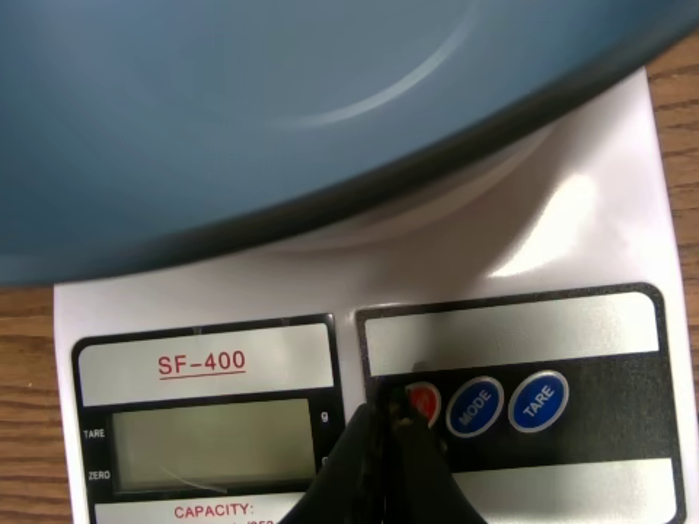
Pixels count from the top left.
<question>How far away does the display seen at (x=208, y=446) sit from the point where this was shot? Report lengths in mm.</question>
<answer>Looks like 118 millimeters.</answer>
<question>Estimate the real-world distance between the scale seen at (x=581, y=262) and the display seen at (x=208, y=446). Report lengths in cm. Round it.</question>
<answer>Looks like 10 centimeters.</answer>
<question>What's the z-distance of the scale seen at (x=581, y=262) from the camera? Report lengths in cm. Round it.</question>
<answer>Somewhere near 10 centimeters.</answer>
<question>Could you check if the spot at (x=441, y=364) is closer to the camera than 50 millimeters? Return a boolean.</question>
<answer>False</answer>
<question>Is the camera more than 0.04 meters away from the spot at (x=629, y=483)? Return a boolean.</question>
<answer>True</answer>
